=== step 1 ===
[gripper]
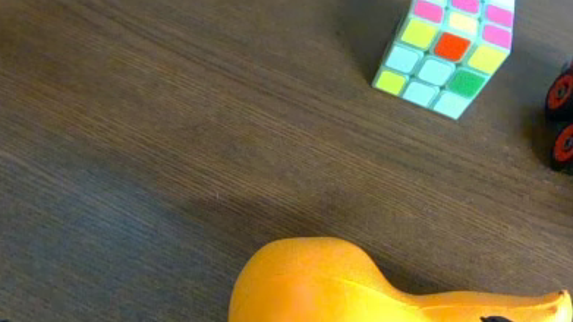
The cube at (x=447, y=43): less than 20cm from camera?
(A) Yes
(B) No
B
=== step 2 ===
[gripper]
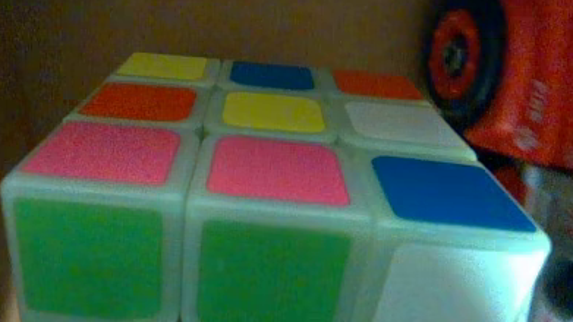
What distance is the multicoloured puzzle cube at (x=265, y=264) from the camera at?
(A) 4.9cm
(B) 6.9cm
A
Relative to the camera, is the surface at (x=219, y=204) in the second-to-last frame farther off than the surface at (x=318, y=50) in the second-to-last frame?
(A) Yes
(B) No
B
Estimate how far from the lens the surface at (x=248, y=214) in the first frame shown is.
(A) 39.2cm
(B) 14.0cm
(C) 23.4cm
C
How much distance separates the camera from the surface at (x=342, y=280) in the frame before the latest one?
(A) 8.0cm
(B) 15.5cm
B
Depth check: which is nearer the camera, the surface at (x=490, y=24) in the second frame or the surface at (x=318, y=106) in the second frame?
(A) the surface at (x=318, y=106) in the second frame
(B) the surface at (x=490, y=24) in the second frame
A
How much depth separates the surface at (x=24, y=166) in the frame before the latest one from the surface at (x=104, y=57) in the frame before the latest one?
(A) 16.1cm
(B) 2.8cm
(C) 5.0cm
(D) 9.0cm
C
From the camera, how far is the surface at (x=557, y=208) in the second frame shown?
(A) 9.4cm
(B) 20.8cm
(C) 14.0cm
A
